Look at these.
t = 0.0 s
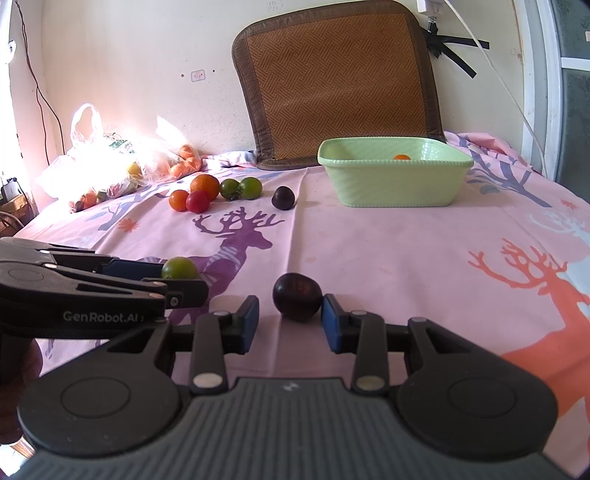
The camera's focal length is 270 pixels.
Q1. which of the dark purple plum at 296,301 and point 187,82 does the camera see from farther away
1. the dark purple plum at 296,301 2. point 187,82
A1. 2

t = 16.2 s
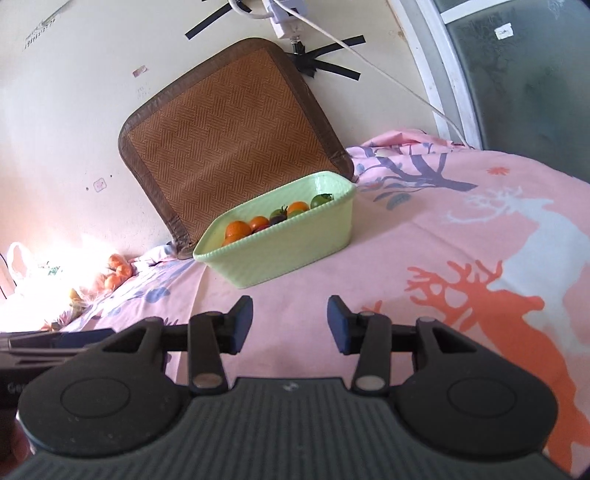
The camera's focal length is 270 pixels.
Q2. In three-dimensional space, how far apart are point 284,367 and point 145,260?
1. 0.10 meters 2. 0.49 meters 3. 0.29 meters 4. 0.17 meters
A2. 2

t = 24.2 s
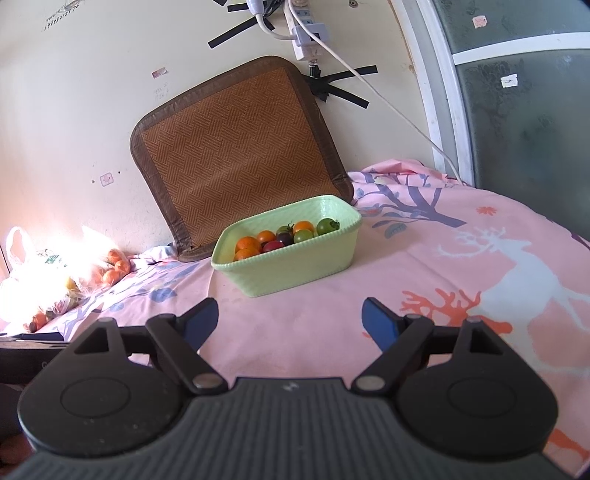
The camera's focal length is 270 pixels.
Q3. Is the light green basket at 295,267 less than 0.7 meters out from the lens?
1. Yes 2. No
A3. 1

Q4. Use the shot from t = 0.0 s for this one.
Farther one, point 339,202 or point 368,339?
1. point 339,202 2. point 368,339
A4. 1

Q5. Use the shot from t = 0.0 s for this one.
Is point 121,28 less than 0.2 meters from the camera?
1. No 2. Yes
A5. 1

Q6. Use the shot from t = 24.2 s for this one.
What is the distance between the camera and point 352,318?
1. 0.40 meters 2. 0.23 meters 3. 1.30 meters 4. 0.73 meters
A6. 2

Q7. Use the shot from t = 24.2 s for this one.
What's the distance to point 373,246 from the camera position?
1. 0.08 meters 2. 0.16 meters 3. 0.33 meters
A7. 3

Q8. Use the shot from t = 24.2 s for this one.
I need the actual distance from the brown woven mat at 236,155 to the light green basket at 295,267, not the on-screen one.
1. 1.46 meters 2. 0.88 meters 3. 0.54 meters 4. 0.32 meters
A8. 4

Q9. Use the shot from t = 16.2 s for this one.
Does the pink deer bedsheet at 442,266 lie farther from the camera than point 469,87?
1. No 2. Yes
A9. 1

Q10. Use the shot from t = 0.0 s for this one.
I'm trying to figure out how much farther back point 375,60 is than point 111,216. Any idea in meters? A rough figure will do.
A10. 0.06 meters

